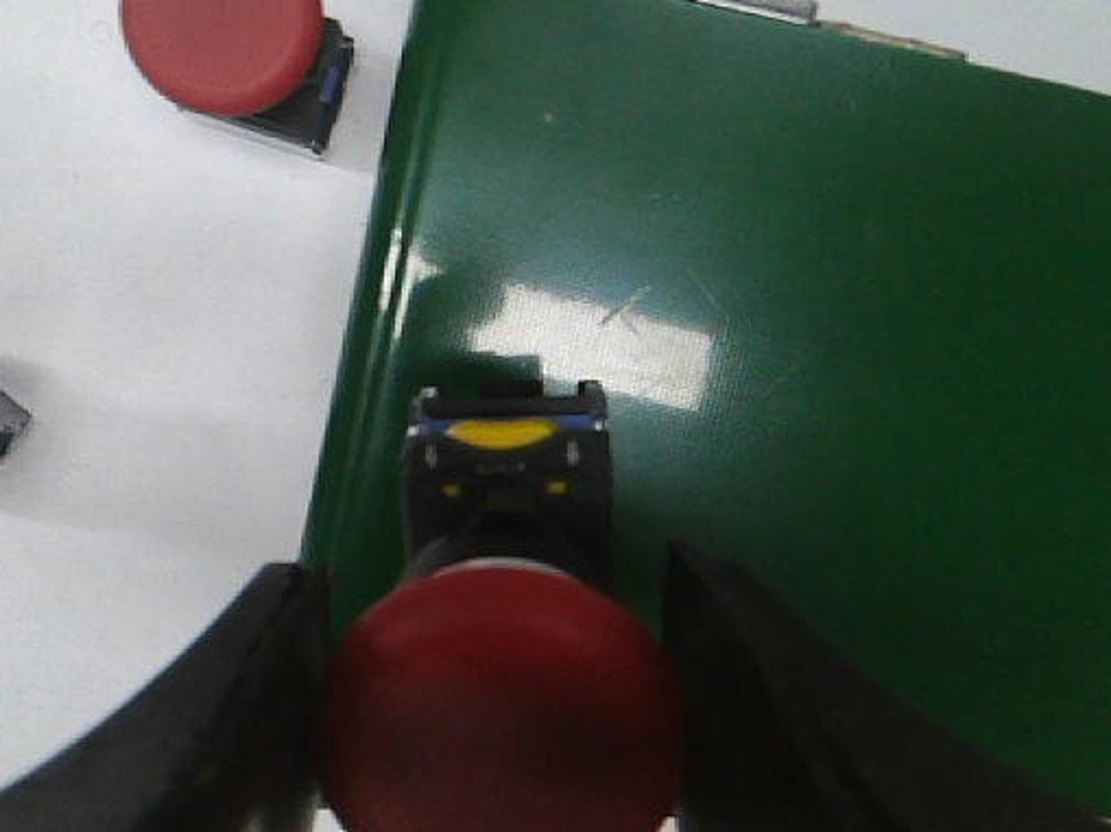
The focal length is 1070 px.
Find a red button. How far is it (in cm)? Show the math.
Location: (221, 1)
Endpoints: (121, 14), (321, 14)
Apparent size = 321 - 121 = 200 px
Real size ~ 3.8 cm
Depth = focal length * real size / apparent size = 1070 * 3.8 / 200 = 20.3 cm
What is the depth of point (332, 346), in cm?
28.5
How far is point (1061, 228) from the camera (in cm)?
22.2
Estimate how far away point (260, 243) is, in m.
0.282
